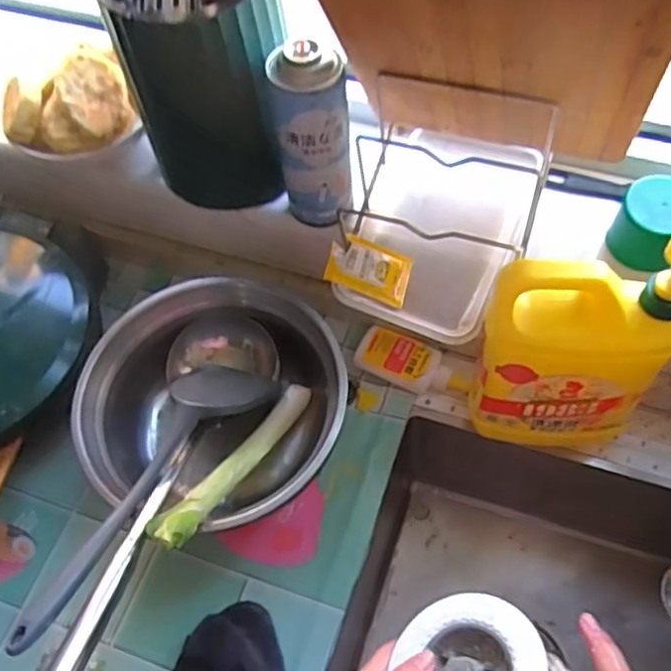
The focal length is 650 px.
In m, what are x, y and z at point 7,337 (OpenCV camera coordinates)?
(-0.336, 0.003, 0.682)

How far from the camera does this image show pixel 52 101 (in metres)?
0.693

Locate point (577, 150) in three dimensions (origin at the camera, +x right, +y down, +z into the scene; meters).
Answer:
(0.218, -0.167, 0.592)

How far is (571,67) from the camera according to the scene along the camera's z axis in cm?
45.9

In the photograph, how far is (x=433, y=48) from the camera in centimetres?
49.0

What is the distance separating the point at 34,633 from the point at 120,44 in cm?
46.7

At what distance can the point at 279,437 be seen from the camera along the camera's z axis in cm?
65.3

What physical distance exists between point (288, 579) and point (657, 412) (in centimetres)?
42.4

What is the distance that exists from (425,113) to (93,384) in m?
0.411

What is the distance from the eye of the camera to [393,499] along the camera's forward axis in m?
0.823

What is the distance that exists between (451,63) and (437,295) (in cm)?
20.3

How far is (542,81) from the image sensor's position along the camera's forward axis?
0.495m

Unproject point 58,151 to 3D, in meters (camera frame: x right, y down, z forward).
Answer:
(-0.292, -0.193, 0.708)

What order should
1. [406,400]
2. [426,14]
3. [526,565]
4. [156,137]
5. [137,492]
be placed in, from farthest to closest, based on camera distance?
1. [526,565]
2. [406,400]
3. [156,137]
4. [137,492]
5. [426,14]

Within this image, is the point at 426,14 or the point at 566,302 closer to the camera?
the point at 426,14

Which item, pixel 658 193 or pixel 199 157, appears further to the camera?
pixel 199 157

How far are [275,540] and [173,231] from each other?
1.185 feet

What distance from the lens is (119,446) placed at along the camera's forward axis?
640mm

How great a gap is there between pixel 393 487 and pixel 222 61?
0.524 metres

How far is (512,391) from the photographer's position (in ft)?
1.889

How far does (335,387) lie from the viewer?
60.9cm

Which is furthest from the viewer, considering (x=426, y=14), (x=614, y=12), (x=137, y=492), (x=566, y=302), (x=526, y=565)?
(x=526, y=565)

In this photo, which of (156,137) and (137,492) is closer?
(137,492)
